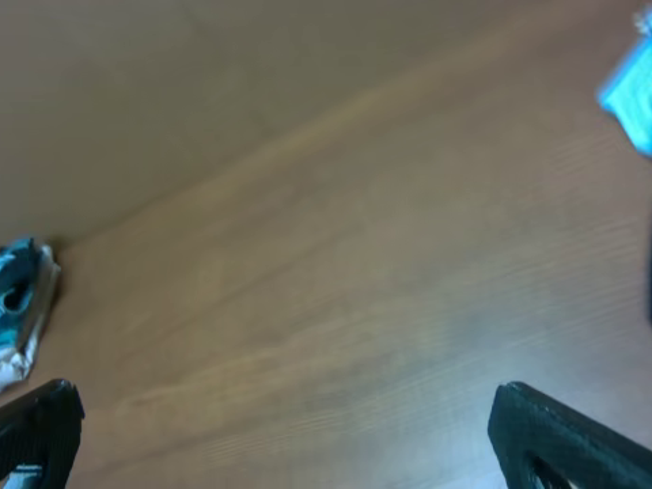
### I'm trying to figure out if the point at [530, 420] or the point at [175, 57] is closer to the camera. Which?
point at [530, 420]

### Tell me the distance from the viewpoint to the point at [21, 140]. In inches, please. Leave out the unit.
25.4

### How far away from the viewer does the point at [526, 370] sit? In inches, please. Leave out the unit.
14.4

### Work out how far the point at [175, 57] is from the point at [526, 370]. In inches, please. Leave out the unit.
22.4

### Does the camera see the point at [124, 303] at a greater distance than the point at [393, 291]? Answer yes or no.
yes

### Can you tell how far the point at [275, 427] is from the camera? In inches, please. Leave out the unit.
16.6

